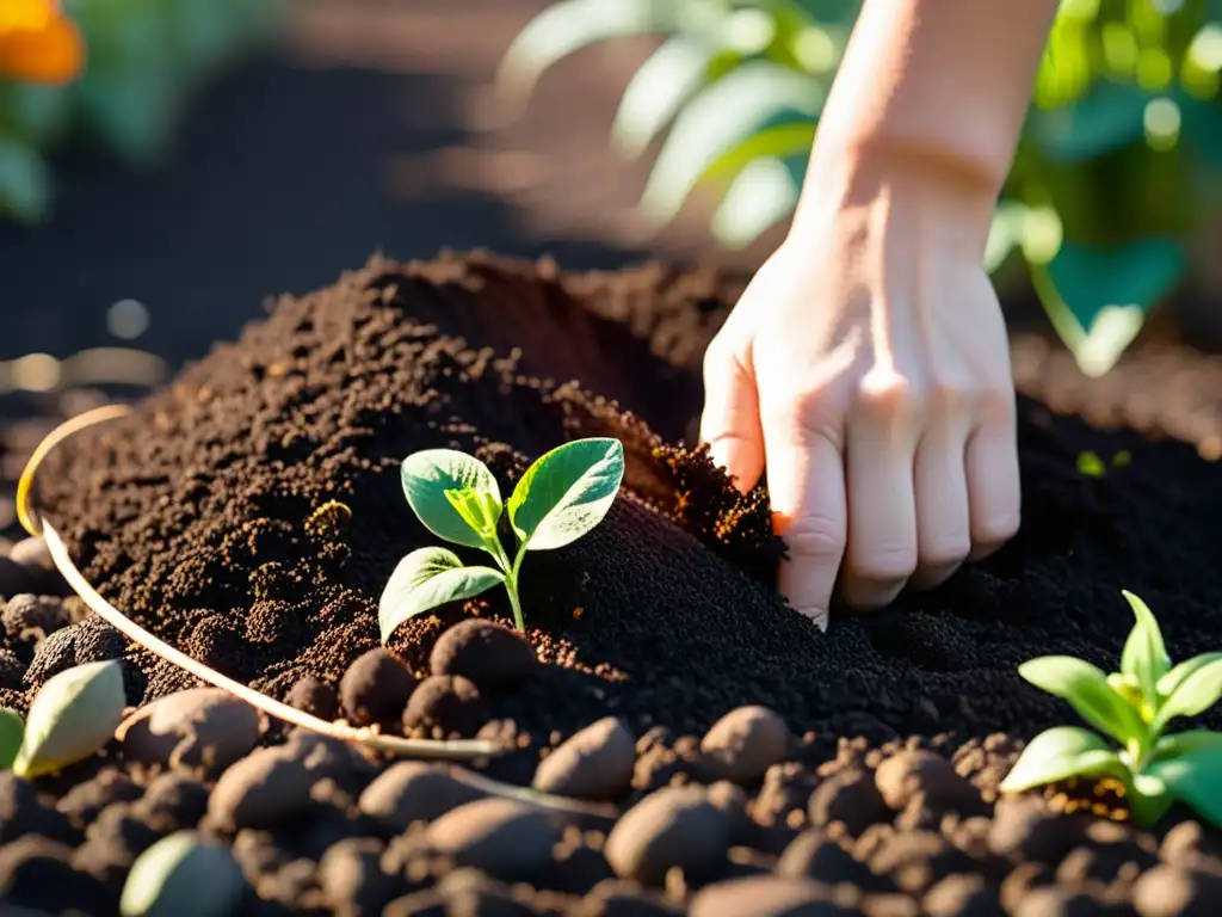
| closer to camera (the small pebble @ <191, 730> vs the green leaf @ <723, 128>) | The small pebble. |
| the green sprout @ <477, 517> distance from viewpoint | 57.3 cm. |
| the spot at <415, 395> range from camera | 66.7 cm. |
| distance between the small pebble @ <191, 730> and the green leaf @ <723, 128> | 67.2 cm. |
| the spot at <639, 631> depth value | 57.4 cm. |
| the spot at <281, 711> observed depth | 54.5 cm. |
